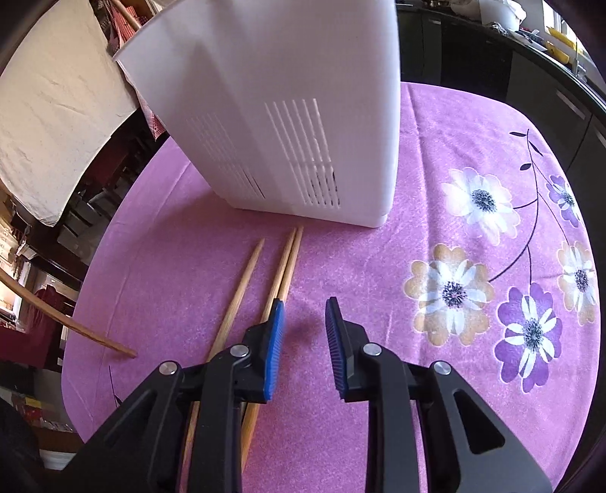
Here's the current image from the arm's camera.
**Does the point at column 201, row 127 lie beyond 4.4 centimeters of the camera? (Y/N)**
Y.

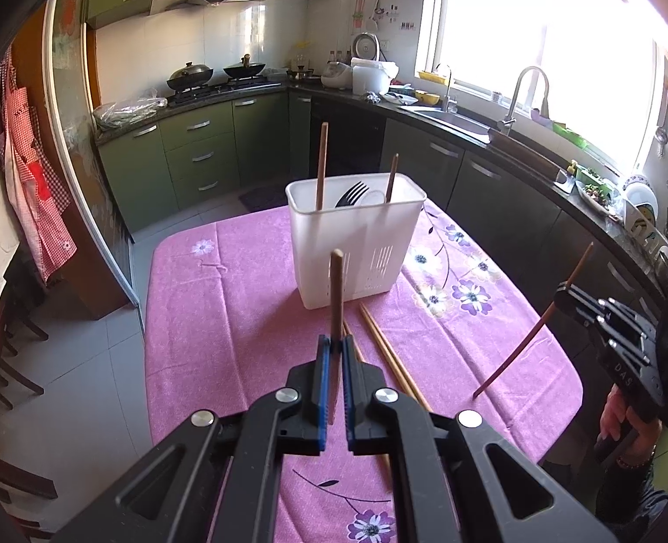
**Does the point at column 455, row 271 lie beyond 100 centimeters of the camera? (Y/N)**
N.

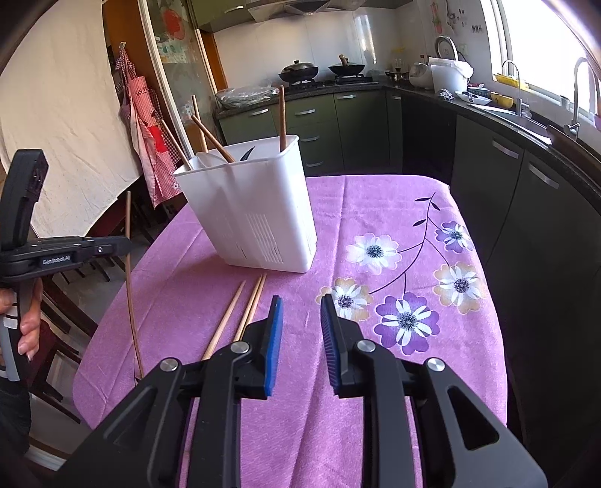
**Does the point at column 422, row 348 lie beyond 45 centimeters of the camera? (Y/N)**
N.

